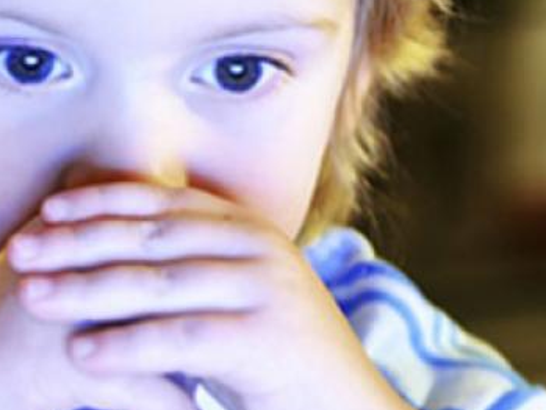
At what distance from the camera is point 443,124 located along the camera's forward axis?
10.7 feet

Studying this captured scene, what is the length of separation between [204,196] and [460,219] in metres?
2.86

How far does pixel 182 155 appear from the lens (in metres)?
0.54

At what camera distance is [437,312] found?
27.7 inches

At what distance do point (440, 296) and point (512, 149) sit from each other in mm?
792

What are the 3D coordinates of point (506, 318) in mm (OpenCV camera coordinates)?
(395, 194, 2901)

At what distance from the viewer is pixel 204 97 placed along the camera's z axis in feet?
1.76

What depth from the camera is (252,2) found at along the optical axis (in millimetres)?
528

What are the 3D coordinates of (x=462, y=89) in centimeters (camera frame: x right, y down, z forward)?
(38, -23, 347)

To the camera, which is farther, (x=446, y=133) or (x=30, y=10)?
(x=446, y=133)

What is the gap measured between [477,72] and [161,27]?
305 centimetres

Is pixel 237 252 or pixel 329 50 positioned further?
pixel 329 50

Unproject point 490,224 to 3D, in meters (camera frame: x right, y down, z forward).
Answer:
(0.43, 0.04, 3.41)

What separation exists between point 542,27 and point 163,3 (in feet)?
10.1

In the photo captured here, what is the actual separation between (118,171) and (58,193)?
0.07 feet

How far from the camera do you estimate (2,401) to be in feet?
1.59

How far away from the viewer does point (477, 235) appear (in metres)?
3.35

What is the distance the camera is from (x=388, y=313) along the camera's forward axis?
68cm

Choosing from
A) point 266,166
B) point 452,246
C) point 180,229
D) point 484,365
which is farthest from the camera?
point 452,246

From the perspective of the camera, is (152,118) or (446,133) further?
(446,133)

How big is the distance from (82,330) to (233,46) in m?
0.11

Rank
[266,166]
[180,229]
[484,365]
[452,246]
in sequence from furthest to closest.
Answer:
[452,246], [484,365], [266,166], [180,229]

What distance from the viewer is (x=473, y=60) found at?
3.47 m
